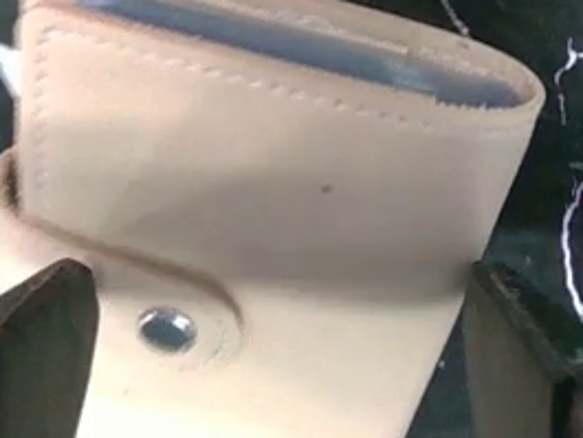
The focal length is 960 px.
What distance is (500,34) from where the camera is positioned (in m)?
0.139

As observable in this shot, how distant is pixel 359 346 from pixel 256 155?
4.1 cm

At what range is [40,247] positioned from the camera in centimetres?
15.4

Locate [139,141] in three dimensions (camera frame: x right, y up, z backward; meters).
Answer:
(-0.022, 0.011, -0.140)

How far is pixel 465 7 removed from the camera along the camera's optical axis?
138mm

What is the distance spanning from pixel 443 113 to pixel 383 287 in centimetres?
3.3

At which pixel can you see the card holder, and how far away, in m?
(269,185), 0.140 m

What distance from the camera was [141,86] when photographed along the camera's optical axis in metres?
0.134

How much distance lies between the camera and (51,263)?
156mm

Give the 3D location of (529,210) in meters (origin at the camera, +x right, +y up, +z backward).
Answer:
(0.040, 0.002, -0.159)

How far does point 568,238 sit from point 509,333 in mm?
56

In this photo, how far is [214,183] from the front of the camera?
0.465ft

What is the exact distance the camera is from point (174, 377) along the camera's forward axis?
0.168 metres

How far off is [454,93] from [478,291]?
0.028 m

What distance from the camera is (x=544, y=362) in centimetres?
9.9
